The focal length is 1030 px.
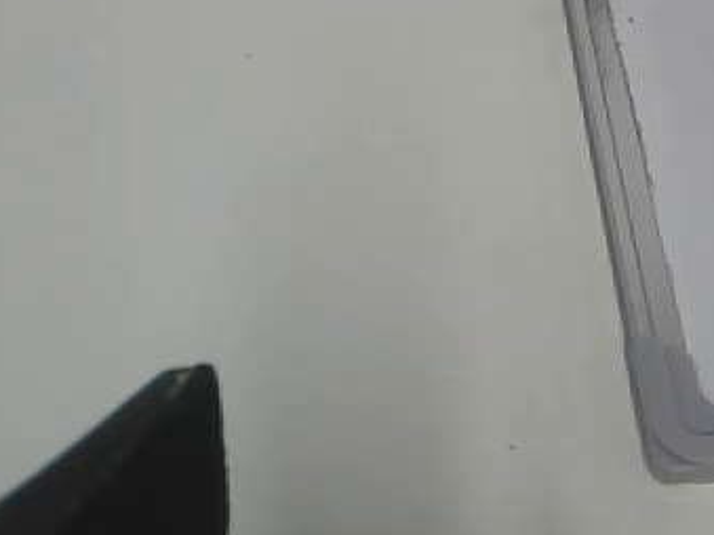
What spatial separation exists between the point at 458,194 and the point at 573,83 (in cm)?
7.7

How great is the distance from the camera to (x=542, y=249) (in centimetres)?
40.1

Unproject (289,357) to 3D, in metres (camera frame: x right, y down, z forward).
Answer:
(-0.025, 0.033, 0.395)

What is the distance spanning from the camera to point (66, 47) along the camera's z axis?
50.6cm

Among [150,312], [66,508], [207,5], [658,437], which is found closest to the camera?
[66,508]

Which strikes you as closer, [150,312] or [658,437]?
[658,437]

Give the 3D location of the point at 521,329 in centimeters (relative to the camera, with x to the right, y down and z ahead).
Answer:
(6.1, 2.3, 38.4)

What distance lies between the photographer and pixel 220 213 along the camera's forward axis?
437mm

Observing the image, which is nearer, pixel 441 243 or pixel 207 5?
pixel 441 243

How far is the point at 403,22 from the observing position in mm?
480

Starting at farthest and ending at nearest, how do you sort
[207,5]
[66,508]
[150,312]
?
1. [207,5]
2. [150,312]
3. [66,508]

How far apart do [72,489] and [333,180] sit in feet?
1.139

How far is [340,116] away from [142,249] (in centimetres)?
10.1

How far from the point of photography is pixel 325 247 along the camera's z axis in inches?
16.50

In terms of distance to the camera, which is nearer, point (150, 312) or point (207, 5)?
point (150, 312)

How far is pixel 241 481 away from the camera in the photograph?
372mm

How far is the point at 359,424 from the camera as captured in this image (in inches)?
14.81

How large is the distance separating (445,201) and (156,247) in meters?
0.119

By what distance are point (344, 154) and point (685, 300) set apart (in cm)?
15.6

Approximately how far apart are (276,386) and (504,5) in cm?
21.1

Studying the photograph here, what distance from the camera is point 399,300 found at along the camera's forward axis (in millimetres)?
400

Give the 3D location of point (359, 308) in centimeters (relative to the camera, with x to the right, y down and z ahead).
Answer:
(0.1, 1.6, 40.1)

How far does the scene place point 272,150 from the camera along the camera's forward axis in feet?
1.480
